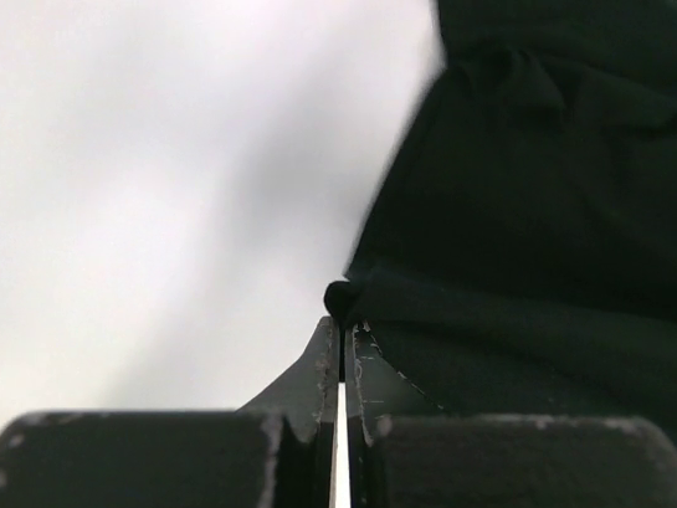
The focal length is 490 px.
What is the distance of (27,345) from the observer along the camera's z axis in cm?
26.1

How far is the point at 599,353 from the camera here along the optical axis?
0.282m

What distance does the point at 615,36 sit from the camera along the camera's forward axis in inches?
11.05

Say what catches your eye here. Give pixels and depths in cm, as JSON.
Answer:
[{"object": "black t-shirt", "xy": [568, 219], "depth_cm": 27.7}]

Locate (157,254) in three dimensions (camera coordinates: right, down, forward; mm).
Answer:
(-99, 0, 265)

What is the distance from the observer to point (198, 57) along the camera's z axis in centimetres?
26.1

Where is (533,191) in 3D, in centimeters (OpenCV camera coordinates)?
(11.1, -3.6, 27.5)

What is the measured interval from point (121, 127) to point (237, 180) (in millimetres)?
66

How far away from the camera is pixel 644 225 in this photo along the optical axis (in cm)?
28.1

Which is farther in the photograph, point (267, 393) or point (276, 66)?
point (276, 66)

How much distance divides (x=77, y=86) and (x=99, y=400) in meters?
0.167

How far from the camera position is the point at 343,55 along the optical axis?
266 mm

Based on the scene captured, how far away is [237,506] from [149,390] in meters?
0.262

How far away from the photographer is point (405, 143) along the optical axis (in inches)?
10.72

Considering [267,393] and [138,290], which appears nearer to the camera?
[267,393]

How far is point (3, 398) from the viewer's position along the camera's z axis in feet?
0.856

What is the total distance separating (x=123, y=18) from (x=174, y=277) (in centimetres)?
13.7
